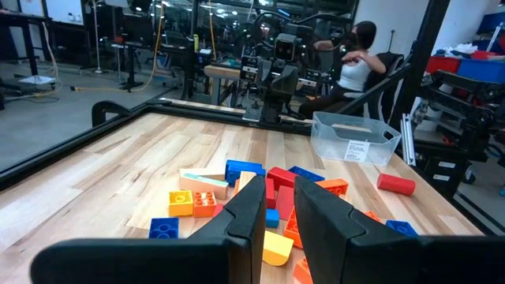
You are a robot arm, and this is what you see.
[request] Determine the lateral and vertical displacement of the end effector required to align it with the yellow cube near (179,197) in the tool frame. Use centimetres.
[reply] left by 10.5 and down by 11.7
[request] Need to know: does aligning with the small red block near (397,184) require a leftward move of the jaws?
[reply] No.
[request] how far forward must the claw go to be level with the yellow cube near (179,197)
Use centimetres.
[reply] 18.1
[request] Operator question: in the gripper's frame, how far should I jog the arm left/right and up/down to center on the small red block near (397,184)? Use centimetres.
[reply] right by 22.1 and down by 14.9
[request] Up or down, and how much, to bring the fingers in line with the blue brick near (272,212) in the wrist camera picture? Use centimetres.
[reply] down by 13.2
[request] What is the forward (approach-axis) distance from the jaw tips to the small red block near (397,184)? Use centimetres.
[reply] 27.1
